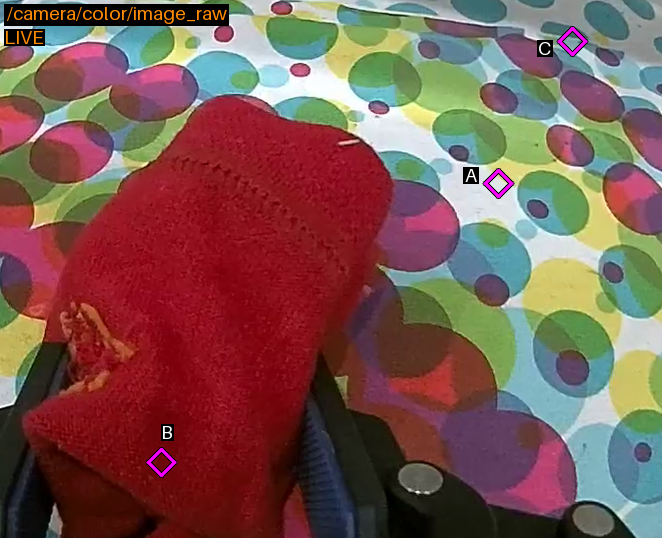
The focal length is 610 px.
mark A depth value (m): 0.175
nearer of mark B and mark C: mark B
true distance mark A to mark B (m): 0.130
